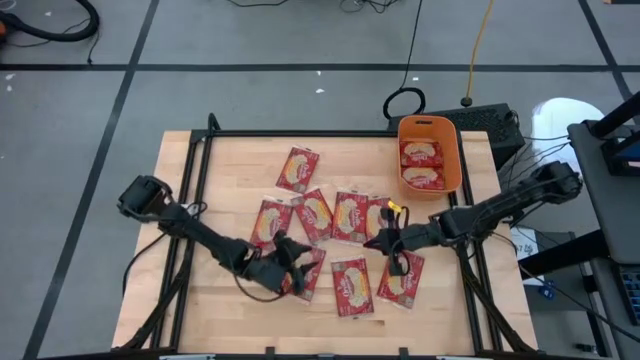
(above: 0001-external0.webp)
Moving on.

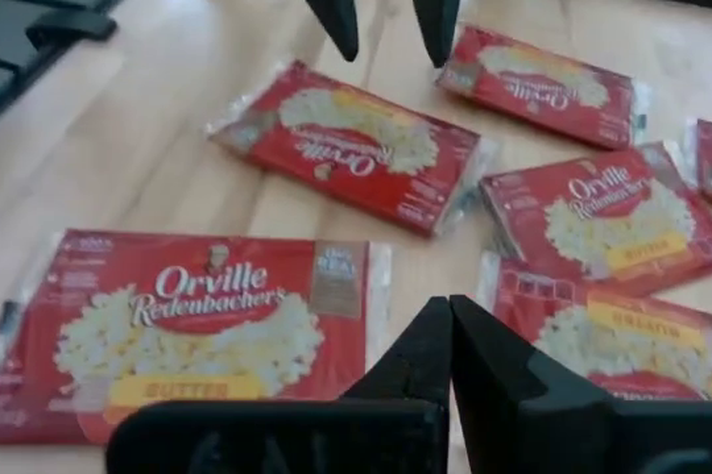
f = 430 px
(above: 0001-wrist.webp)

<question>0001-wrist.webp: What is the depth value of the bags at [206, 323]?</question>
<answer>Close to 0.206 m.</answer>
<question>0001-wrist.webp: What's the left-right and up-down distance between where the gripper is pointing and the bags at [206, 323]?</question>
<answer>0.107 m left and 0.054 m down, then it's aligned.</answer>
